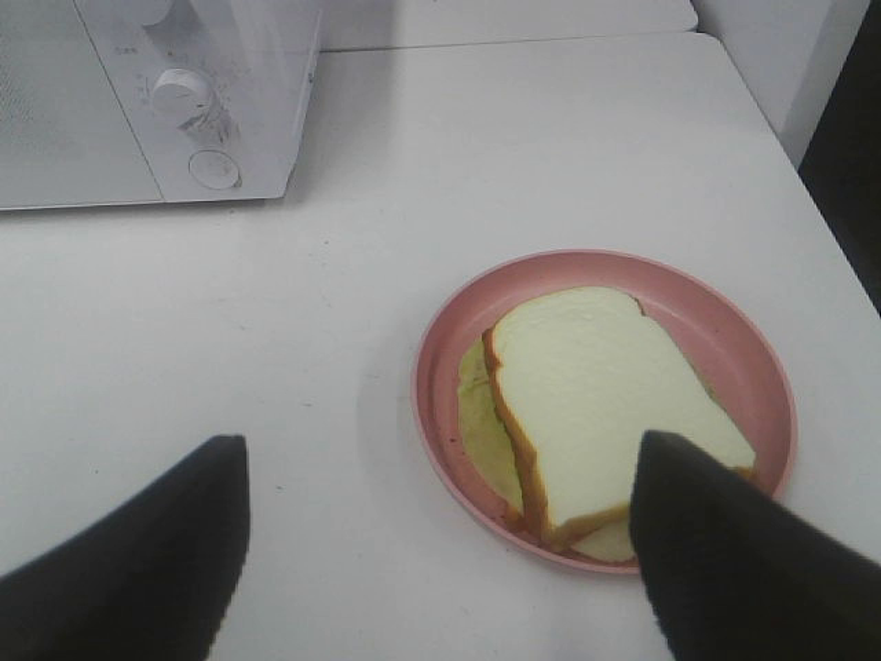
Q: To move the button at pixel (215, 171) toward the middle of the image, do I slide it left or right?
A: right
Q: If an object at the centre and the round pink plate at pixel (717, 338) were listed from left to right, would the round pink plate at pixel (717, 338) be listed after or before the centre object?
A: after
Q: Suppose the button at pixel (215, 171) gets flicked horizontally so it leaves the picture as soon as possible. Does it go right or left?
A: left
